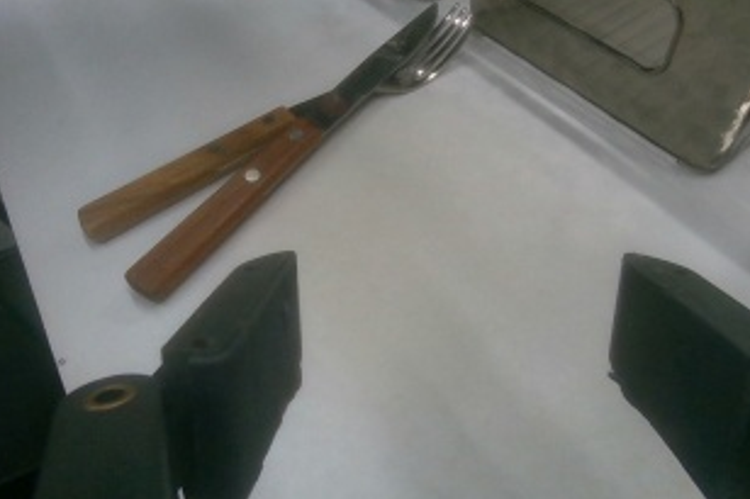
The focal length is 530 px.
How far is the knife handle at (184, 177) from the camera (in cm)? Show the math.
Real size ~ 9.5 cm
Edge pixels: (83, 229), (292, 123)
Apparent size = sqrt((292 - 83)**2 + (229 - 123)**2) = 234 px
Distance from the camera = focal length * real size / apparent size = 530 * 9.5 / 234 = 21.5 cm
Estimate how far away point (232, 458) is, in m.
0.07
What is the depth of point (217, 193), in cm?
21.1
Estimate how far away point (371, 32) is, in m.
0.29
